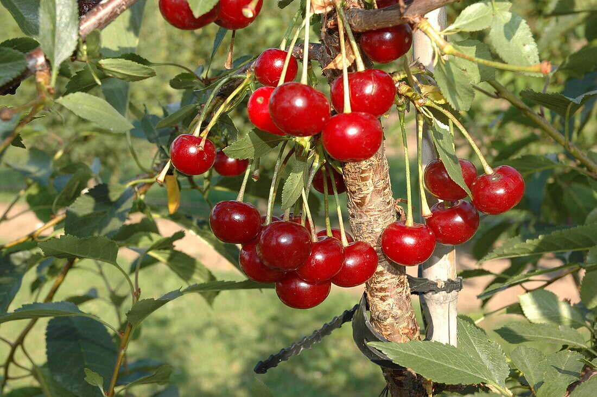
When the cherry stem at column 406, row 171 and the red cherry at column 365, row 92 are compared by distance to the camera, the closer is the red cherry.
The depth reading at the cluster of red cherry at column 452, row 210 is 0.291 m.
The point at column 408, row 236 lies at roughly 0.278 m from the camera.
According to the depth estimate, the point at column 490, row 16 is 0.243 m from the camera.
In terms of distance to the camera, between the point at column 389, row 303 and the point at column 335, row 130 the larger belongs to the point at column 389, row 303.
